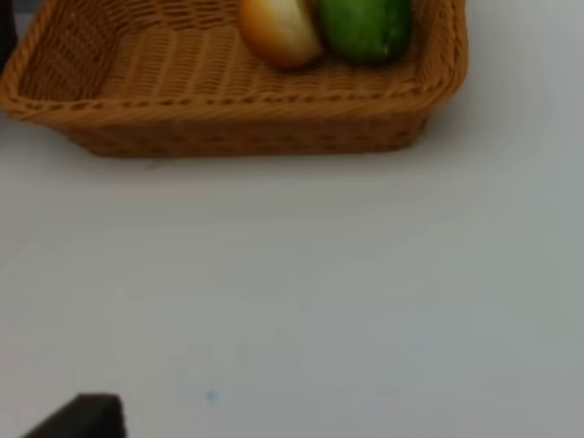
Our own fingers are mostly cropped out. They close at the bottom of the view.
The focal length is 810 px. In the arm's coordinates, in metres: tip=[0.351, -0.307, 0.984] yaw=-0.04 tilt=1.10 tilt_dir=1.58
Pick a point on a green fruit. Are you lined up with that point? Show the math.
Green fruit: at (365, 4)
Spot straight below the gripper: below the picture
Error right in the picture ≈ -0.033 m
Error up in the picture ≈ 0.388 m
Picture right, in the arm's axes = (cos(yaw), sin(yaw)) = (cos(-0.04), sin(-0.04)) = (0.999, -0.040)
Picture up, in the arm's axes = (-sin(yaw), cos(yaw)) = (0.040, 0.999)
Move = error right × picture right + error up × picture up = -0.033 × (0.999, -0.040) + 0.388 × (0.040, 0.999) = (-0.017, 0.389) m
New position = tip + move = (0.351, -0.307) + (-0.017, 0.389) = (0.334, 0.082) m
Length of the move = √((-0.017)² + 0.389²) = 0.389 m
Lined up (within 0.02 m)? 0.389 ≥ 0.02, so no
